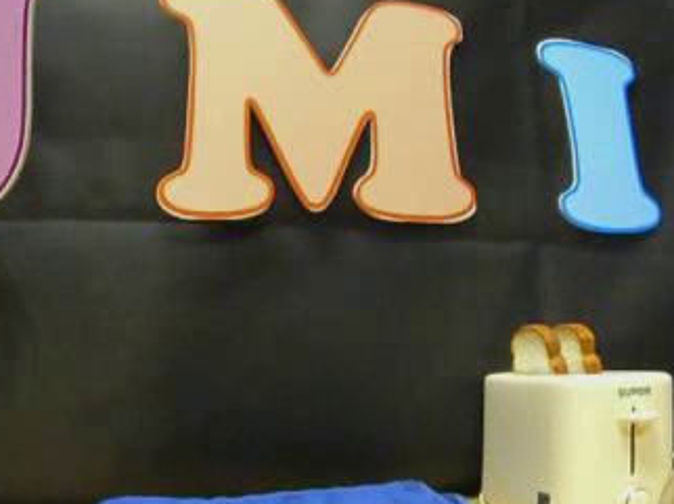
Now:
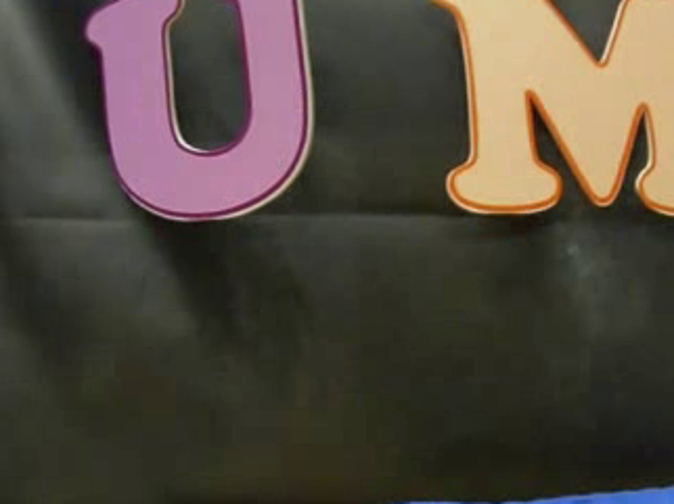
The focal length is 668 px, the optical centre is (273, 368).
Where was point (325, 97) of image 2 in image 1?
[49, 106]
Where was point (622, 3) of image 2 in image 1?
[366, 13]
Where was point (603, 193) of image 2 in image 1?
[318, 199]
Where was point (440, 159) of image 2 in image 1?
[156, 166]
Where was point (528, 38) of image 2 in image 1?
[258, 48]
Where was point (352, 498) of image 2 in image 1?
[78, 494]
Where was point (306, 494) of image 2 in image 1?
[35, 490]
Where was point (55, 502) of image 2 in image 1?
out of view
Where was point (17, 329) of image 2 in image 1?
out of view
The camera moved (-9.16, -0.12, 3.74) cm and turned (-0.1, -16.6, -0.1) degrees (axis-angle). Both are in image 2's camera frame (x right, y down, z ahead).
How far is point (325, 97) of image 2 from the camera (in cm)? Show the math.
Same point in image 1: (49, 106)
Lens distortion: too large to triangulate
Depth: about 63.0 cm
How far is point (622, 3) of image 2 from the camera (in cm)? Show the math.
Same point in image 1: (366, 13)
Lens distortion: too large to triangulate
Depth: about 55.8 cm
